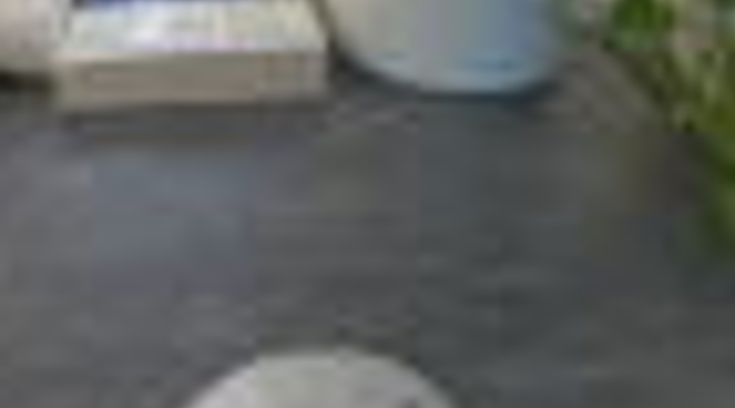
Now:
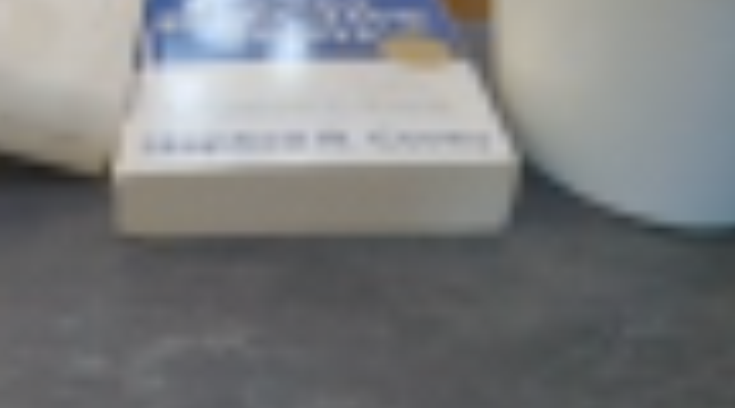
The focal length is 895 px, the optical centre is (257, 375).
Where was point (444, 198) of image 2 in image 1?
[279, 75]
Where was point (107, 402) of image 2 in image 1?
[49, 196]
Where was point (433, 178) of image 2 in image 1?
[270, 61]
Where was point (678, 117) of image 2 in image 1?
[441, 8]
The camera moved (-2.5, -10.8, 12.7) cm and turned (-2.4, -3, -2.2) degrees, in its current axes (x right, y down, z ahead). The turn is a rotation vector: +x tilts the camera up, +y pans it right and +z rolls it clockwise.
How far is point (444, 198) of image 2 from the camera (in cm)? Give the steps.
Match in image 1: (279, 75)
Lens distortion: too large to triangulate
Estimated depth: about 30.5 cm
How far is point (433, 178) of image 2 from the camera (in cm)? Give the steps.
Match in image 1: (270, 61)
Lens distortion: too large to triangulate
Estimated depth: about 29.9 cm
